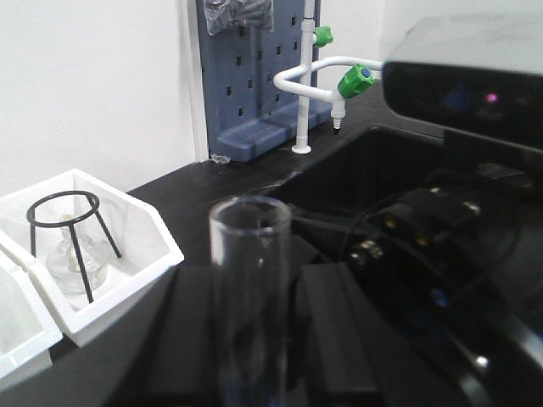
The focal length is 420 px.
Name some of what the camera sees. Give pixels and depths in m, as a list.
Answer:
- black sink [372, 170]: 1.109 m
- test tube [251, 288]: 0.096 m
- blue pegboard [255, 77]: 0.937 m
- small flask [72, 258]: 0.516 m
- green-capped tap [355, 81]: 0.654 m

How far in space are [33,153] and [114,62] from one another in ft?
0.64

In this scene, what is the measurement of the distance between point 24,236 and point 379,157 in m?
0.83

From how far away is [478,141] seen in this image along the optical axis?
0.16 meters

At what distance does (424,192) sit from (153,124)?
0.69m

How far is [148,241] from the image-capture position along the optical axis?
1.803 ft

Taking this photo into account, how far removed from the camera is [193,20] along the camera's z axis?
2.527ft

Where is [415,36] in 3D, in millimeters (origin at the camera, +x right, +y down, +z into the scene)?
(59, -59, 164)

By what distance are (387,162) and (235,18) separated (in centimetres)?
55.9

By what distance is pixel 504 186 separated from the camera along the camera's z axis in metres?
0.17

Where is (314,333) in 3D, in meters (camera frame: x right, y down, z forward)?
(0.011, 0.032, 0.092)

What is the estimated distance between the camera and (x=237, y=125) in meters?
0.94

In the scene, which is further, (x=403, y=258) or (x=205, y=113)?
(x=205, y=113)

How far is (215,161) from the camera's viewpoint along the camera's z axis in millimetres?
900

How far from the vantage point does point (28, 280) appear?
42.3 centimetres

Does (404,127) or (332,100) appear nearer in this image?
(332,100)

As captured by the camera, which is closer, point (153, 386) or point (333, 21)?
point (153, 386)

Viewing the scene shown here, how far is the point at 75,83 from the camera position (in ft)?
2.15
